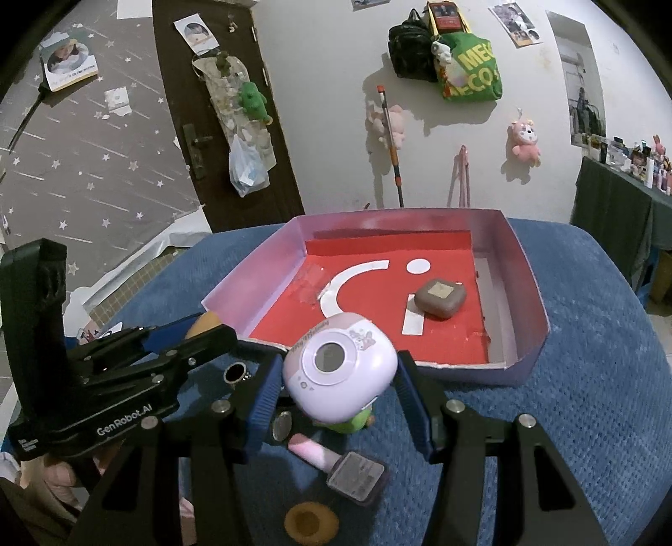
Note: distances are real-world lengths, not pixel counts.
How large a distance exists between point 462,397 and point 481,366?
4.0 cm

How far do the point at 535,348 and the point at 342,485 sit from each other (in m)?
0.16

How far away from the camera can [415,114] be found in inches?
42.63

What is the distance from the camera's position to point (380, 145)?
4.173 feet

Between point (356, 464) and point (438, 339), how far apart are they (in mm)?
140

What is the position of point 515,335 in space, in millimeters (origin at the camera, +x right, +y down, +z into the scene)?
(172, 42, 202)

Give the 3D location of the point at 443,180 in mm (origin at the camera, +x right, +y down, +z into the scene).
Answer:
(603, -626, 1268)

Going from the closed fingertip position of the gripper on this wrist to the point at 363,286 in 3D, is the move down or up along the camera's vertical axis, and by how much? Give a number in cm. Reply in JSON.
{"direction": "up", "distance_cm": 4.4}

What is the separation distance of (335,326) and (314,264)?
11.39 inches

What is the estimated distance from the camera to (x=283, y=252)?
38.1 cm

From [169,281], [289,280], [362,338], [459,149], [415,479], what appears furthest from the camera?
[459,149]

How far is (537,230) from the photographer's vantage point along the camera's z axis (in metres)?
0.35

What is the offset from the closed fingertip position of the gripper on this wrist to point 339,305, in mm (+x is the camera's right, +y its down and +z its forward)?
(3, -20, 178)

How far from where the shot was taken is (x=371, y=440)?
171mm

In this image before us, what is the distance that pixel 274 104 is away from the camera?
1.27m

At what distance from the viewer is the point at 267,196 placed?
4.389 ft

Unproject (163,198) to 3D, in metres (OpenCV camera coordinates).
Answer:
(-0.612, -0.328, 0.714)

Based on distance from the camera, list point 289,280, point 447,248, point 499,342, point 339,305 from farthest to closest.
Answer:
point 289,280, point 447,248, point 339,305, point 499,342

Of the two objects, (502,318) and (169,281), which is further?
(169,281)

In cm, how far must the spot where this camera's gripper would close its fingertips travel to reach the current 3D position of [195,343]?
8.7

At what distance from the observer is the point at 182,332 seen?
171mm

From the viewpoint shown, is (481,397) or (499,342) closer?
(481,397)

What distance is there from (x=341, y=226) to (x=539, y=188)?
1.41 m

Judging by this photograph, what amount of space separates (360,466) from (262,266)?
0.900 ft

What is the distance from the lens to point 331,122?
126.9 cm

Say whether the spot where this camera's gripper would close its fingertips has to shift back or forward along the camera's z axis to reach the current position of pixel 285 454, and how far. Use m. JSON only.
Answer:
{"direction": "forward", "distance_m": 0.044}

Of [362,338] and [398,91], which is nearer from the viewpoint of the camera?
[362,338]
